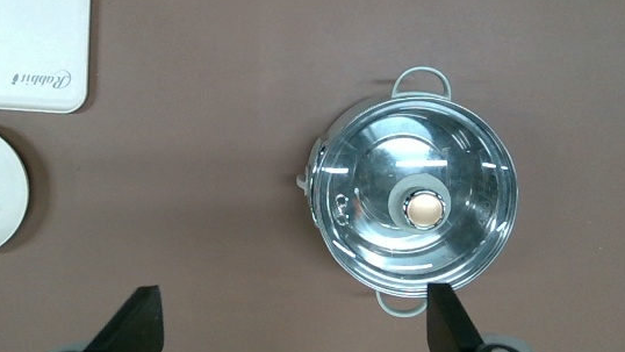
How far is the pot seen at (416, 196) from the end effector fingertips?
Around 0.340 m, I'd say.

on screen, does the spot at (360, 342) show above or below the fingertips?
In the shot, the spot at (360, 342) is below the fingertips.

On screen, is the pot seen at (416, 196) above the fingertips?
Yes.

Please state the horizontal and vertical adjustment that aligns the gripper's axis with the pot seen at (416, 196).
It's 0.113 m right and 0.051 m down in the gripper's frame.

